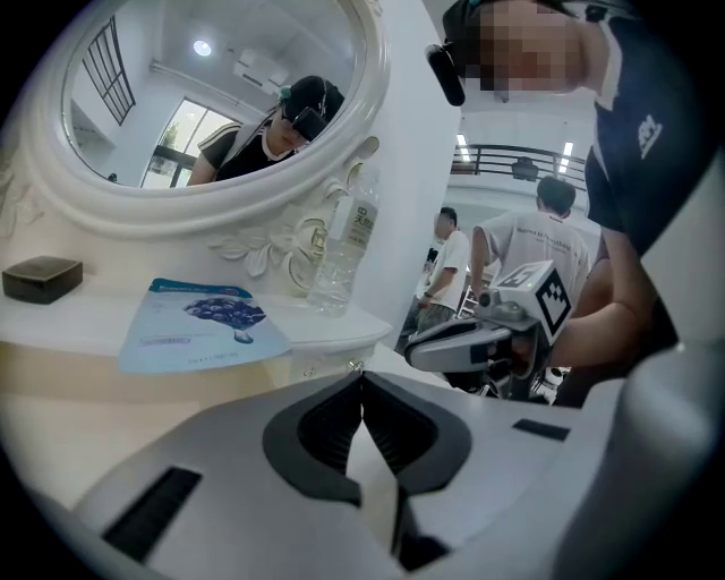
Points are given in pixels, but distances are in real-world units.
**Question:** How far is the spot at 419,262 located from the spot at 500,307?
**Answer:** 57.3 centimetres.

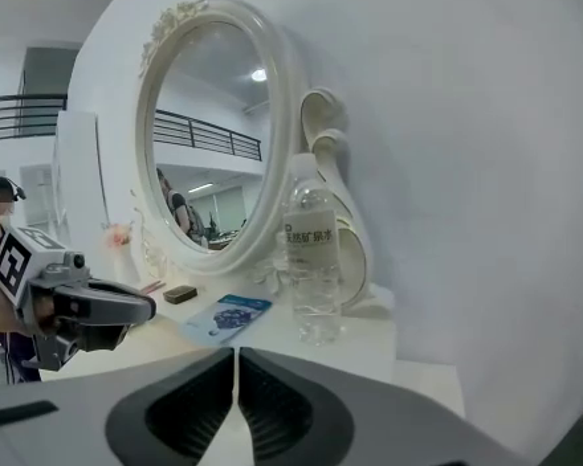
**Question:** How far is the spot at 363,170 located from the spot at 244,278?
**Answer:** 28.4 centimetres.

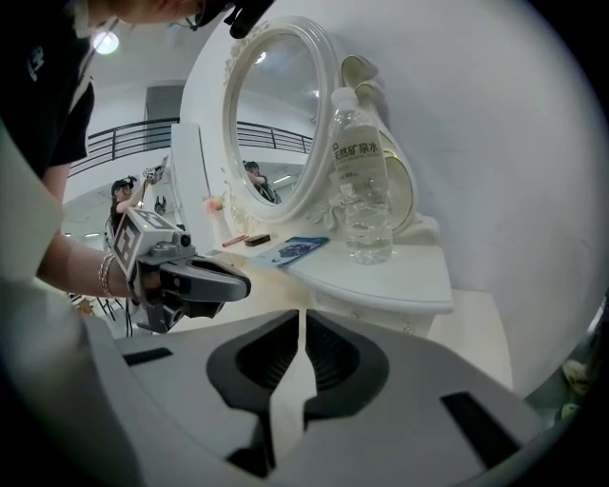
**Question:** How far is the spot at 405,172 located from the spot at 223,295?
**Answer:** 28.0 centimetres.

